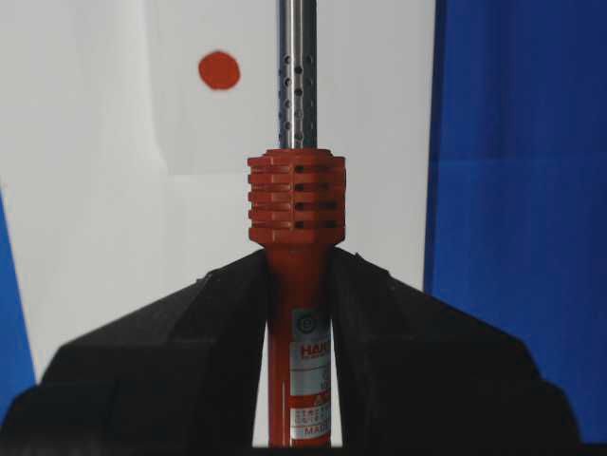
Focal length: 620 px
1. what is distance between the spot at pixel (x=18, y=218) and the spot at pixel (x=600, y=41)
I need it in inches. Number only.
12.8
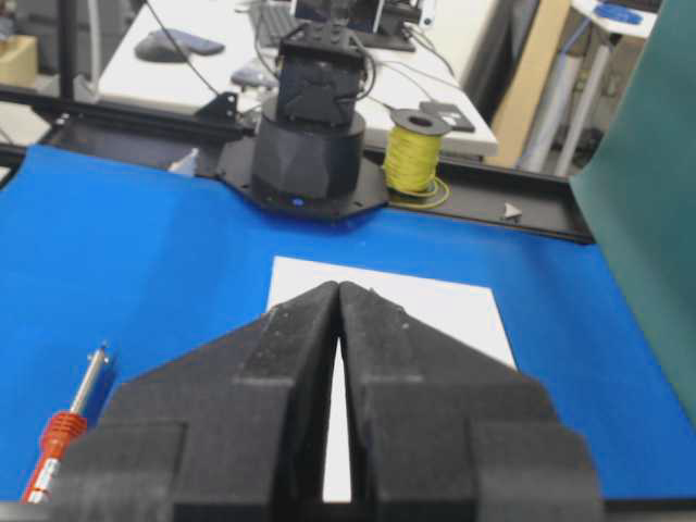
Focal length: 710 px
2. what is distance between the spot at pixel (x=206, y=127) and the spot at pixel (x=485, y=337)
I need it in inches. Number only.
17.6
